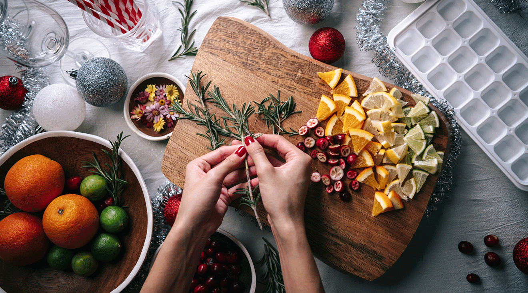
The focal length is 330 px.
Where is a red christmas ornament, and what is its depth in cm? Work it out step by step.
Location: (327, 44)
Edges: (308, 46), (345, 44)
Size in pixels = sqrt((345 - 308)**2 + (46 - 44)**2) = 37 px
Real size ~ 5.1 cm
Depth = focal length * real size / size in pixels = 330 * 5.1 / 37 = 45.5 cm
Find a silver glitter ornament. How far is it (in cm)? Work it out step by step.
Location: (100, 82)
Edges: (69, 72), (126, 90)
Size in pixels = sqrt((126 - 69)**2 + (90 - 72)**2) = 60 px
Real size ~ 8.2 cm
Depth = focal length * real size / size in pixels = 330 * 8.2 / 60 = 45.1 cm
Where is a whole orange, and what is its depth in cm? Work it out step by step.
Location: (34, 182)
Edges: (9, 198), (61, 166)
Size in pixels = sqrt((61 - 9)**2 + (198 - 166)**2) = 61 px
Real size ~ 7.6 cm
Depth = focal length * real size / size in pixels = 330 * 7.6 / 61 = 41.1 cm
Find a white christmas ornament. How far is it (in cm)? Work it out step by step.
Location: (59, 107)
Edges: (33, 103), (85, 111)
Size in pixels = sqrt((85 - 33)**2 + (111 - 103)**2) = 53 px
Real size ~ 7.2 cm
Depth = focal length * real size / size in pixels = 330 * 7.2 / 53 = 44.8 cm
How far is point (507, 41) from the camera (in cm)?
46.0
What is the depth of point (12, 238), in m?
0.405
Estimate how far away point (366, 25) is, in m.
0.474
